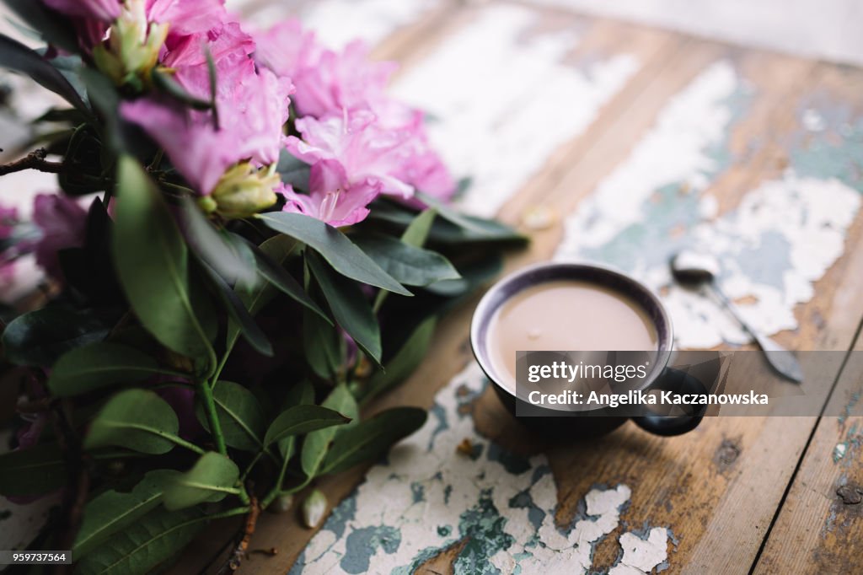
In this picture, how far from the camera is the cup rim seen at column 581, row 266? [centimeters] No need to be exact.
46
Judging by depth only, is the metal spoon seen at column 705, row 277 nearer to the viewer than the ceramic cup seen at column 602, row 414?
no
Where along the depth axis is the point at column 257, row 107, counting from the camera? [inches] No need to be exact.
14
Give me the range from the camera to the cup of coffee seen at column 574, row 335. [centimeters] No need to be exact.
44
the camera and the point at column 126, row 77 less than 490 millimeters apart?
yes
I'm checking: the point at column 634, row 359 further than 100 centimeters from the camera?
no
